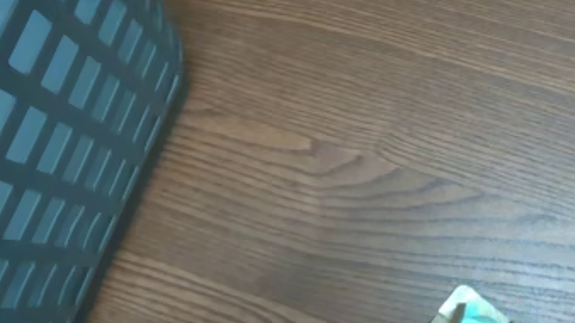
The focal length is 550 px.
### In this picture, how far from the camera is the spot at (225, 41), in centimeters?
The spot at (225, 41) has a depth from the camera of 46.3 centimeters.

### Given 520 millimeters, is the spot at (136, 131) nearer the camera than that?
Yep

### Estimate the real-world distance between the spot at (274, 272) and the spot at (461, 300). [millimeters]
Taking depth into account, the spot at (274, 272) and the spot at (461, 300) are 137 millimeters apart.

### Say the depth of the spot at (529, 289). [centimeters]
The range from the camera to the spot at (529, 289) is 36.3 centimeters.

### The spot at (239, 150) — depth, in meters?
The spot at (239, 150) is at a depth of 0.436 meters.

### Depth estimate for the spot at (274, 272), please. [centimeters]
Looking through the camera, the spot at (274, 272) is about 40.6 centimeters away.

